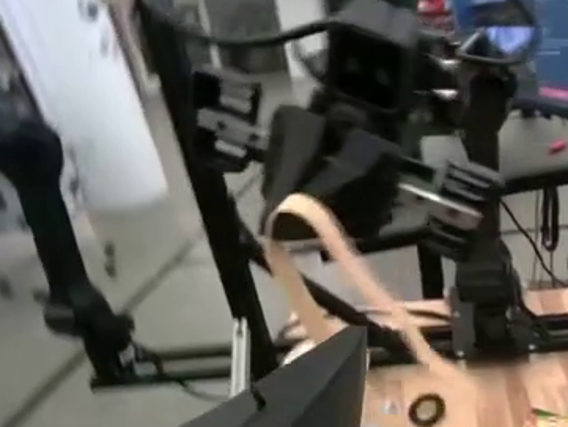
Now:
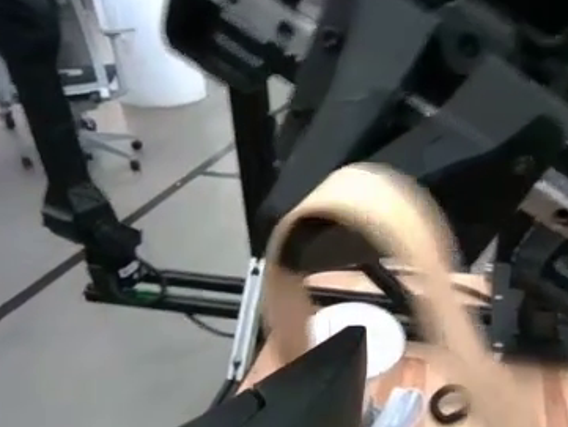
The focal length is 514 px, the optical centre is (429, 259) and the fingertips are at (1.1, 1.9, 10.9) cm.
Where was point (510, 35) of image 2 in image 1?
[363, 117]
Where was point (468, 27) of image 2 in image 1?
[343, 117]
